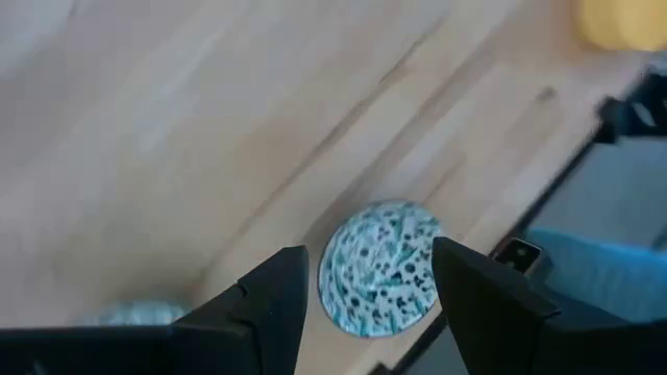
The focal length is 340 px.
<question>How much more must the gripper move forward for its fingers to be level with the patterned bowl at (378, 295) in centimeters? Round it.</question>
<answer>14 cm</answer>
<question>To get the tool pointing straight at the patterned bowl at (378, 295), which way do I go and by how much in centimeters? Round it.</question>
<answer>right by 2 cm, down by 12 cm</answer>
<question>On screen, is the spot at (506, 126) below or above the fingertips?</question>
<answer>above</answer>
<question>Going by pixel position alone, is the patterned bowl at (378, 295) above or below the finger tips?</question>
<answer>below</answer>
